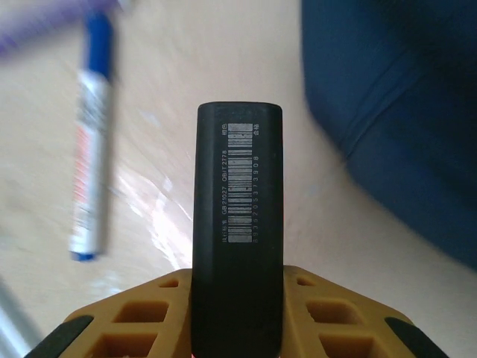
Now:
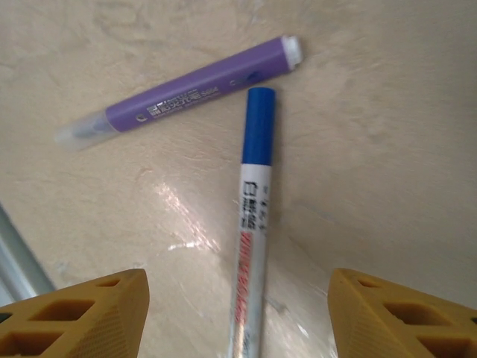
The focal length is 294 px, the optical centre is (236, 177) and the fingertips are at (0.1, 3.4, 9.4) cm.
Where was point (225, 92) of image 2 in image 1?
out of view
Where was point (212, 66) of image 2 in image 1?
out of view
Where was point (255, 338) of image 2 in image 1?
[96, 216]
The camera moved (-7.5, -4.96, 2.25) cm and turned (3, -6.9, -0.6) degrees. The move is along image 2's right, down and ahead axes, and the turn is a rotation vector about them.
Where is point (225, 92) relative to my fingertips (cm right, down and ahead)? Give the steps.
Same point in image 1: out of view, so can't triangulate
Depth by eye ≈ 13.9 cm
Right of the camera = (x - centre x) * depth / focal length = (225 - 236) * 13.9 / 294 = -0.5 cm
Down from the camera = (y - centre y) * depth / focal length = (92 - 177) * 13.9 / 294 = -4.0 cm
From the fingertips = (right, down, depth) - fingertips = (-0.5, -4.0, 13.9) - (0.1, 3.4, 9.4) = (-0.6, -7.4, 4.5) cm
Between the fingers? no
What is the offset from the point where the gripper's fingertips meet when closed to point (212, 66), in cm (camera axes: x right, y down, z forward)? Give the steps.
Same point in image 1: out of view, so can't triangulate
Depth by eye ≈ 13.6 cm
Right of the camera = (x - centre x) * depth / focal length = (212 - 236) * 13.6 / 294 = -1.1 cm
Down from the camera = (y - centre y) * depth / focal length = (66 - 177) * 13.6 / 294 = -5.1 cm
From the fingertips = (right, down, depth) - fingertips = (-1.1, -5.1, 13.6) - (0.1, 3.4, 9.4) = (-1.2, -8.5, 4.2) cm
Between the fingers? no
